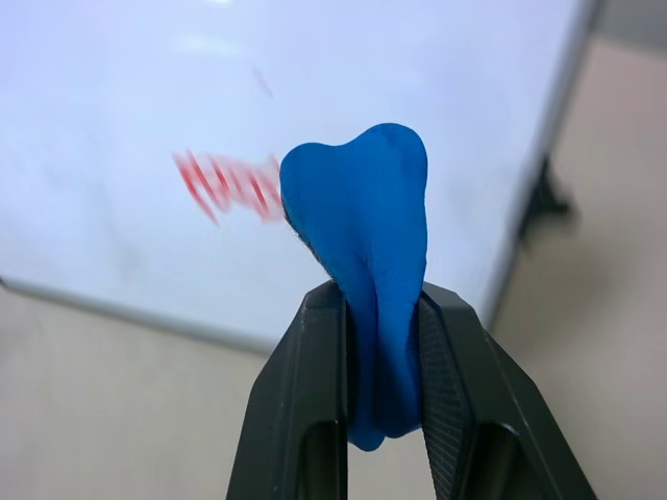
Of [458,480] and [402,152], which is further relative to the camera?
[402,152]

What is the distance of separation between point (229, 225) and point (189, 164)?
0.035 meters

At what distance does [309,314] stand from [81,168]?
190 millimetres

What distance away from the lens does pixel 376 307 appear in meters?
0.083

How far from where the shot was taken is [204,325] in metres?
0.236

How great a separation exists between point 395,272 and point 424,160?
2.8 cm

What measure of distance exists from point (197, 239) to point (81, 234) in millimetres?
71

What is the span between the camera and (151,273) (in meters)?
0.227

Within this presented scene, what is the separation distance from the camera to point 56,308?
251 millimetres

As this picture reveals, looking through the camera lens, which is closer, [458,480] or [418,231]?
[458,480]

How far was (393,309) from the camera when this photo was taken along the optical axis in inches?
3.21

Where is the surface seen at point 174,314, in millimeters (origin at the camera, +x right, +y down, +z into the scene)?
(-89, 37, 236)

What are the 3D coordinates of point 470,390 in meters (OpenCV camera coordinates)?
(0.022, 0.021, 0.062)

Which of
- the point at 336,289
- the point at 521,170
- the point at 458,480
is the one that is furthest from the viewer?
the point at 521,170

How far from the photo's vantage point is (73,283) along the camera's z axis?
243 millimetres

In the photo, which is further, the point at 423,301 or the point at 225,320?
the point at 225,320

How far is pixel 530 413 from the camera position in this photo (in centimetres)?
6.1

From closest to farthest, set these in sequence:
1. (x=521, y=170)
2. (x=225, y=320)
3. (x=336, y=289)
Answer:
(x=336, y=289)
(x=521, y=170)
(x=225, y=320)

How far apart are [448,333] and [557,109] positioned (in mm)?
131

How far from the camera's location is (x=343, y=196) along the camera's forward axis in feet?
0.302

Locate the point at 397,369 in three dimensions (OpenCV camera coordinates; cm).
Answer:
(1.4, 2.3, 8.1)

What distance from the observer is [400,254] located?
0.087 metres

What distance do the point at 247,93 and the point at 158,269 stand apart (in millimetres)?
109
